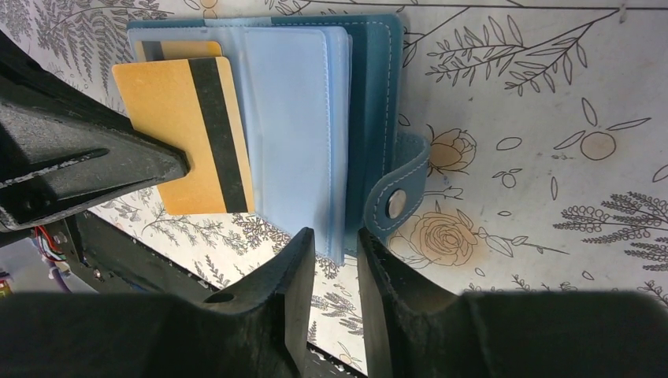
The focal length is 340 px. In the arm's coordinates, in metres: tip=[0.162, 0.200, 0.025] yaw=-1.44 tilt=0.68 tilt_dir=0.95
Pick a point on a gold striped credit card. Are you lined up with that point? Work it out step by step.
Gold striped credit card: pixel (177, 92)
Where the gripper would land if it went straight down: (335, 234)
Gap right in the picture ≈ -0.084 m
Gap up in the picture ≈ 0.056 m
Picture right, in the arm's axes = (cos(yaw), sin(yaw)) = (cos(-1.44), sin(-1.44)) = (0.130, -0.991)
Picture up, in the arm's axes = (-sin(yaw), cos(yaw)) = (0.991, 0.130)
Move = gap right × picture right + gap up × picture up = -0.084 × (0.130, -0.991) + 0.056 × (0.991, 0.130) = (0.045, 0.091) m
Goal = tip + move = (0.162, 0.200) + (0.045, 0.091) = (0.207, 0.291) m
Length of the move = √(0.045² + 0.091²) = 0.102 m
Lined up (within 0.02 m)? 0.102 ≥ 0.02, so no
